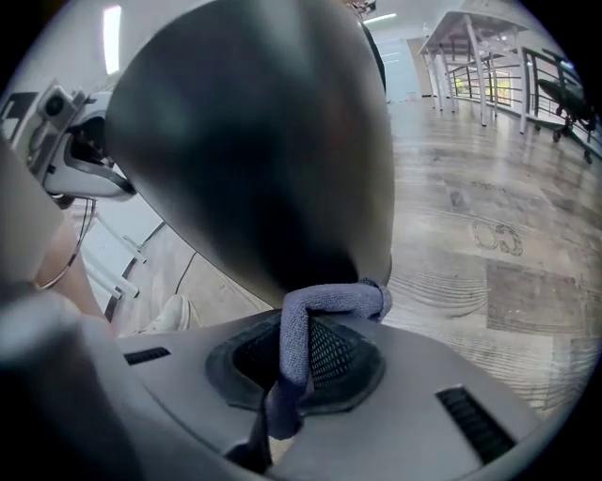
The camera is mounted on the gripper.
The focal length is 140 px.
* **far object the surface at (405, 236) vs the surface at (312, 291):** The surface at (405, 236)
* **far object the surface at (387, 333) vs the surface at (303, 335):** The surface at (303, 335)
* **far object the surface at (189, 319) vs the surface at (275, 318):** The surface at (189, 319)
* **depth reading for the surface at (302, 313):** 85 millimeters
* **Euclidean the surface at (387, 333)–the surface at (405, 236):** 202 millimeters
